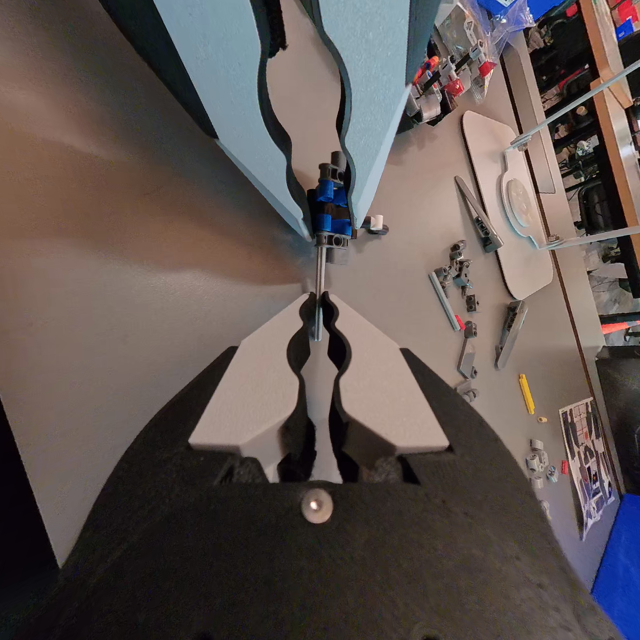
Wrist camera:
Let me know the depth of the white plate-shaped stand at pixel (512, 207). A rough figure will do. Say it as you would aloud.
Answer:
thirteen inches
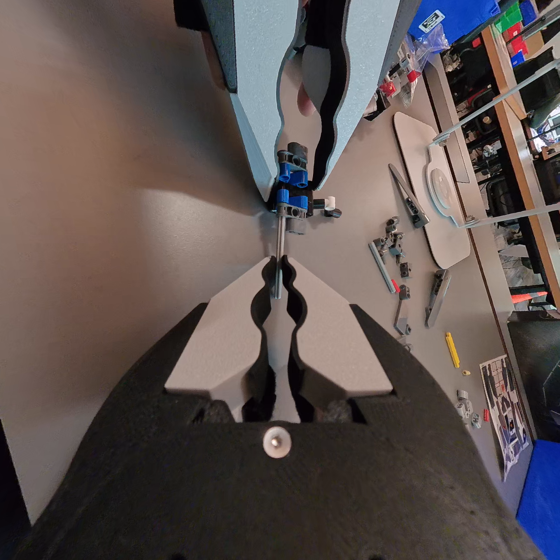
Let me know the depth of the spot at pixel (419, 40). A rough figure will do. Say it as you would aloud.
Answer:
eighteen inches
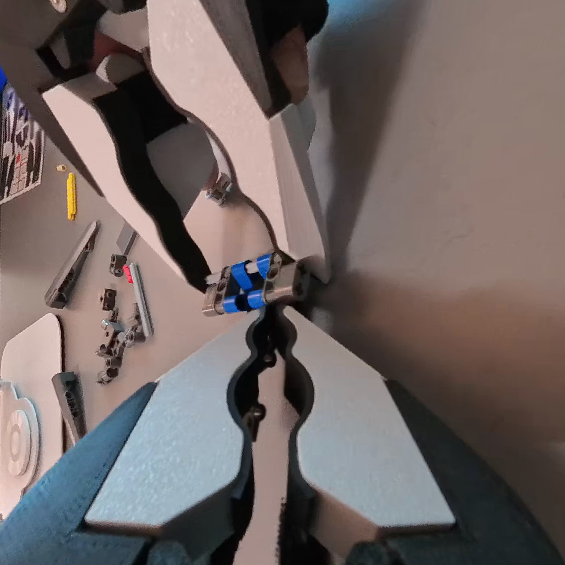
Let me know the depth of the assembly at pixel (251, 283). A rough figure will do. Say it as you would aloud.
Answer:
six inches
